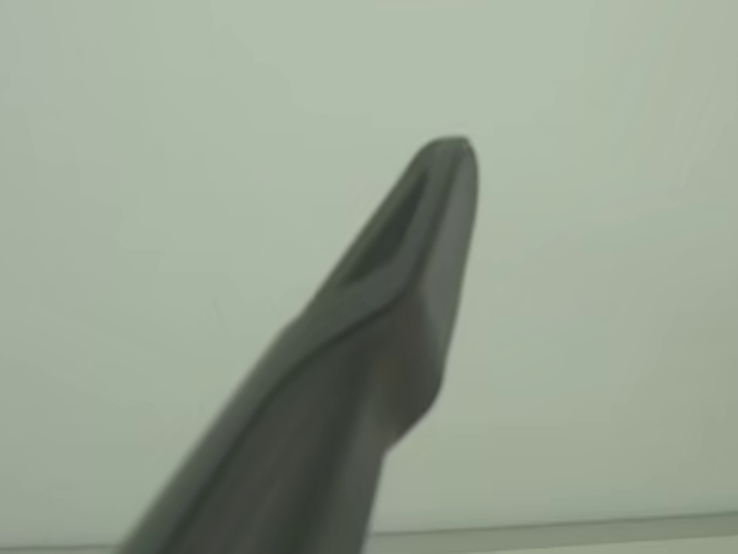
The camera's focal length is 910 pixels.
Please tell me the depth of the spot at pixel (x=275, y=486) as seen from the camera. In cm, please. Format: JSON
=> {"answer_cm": 8}
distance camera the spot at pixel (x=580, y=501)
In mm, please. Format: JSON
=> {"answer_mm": 1092}
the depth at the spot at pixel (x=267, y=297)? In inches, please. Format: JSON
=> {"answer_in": 38}
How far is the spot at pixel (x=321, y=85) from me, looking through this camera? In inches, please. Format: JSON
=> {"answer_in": 32}
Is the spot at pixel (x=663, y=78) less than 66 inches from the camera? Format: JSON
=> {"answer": true}
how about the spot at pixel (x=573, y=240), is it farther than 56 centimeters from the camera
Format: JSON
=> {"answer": true}
